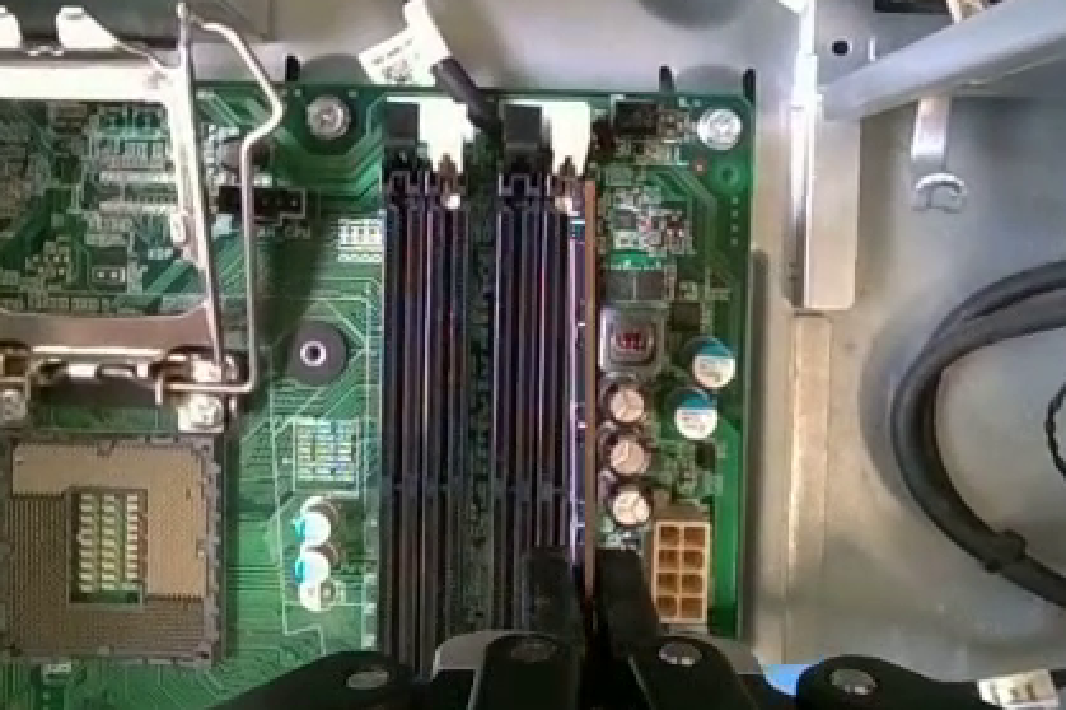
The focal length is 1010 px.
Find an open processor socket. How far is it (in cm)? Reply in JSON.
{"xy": [105, 535], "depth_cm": 18.5}
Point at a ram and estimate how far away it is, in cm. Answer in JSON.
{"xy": [588, 408], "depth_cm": 17.0}
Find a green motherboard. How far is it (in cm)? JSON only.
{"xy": [311, 433], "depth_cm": 18.6}
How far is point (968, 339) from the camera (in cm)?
19.3
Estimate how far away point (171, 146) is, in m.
0.18
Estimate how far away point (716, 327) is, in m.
0.19
